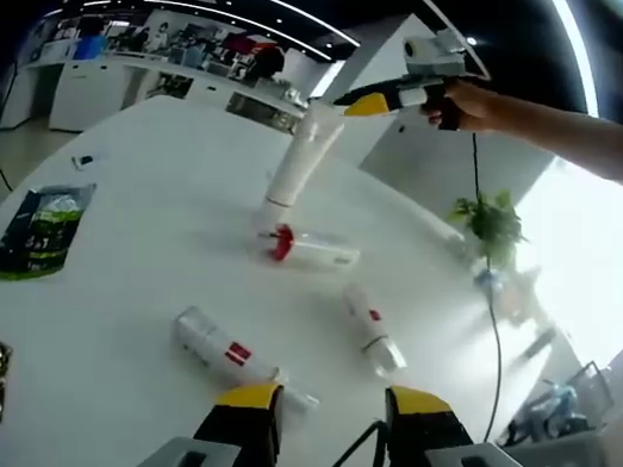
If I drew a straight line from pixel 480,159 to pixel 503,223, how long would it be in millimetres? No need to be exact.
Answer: 1899 mm.
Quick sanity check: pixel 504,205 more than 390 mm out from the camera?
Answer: Yes.
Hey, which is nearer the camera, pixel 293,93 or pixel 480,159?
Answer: Pixel 480,159.
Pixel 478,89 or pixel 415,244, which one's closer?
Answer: Pixel 478,89.
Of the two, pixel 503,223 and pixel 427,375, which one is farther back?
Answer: Pixel 503,223.
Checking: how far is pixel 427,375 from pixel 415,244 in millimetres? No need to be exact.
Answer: 481 mm.
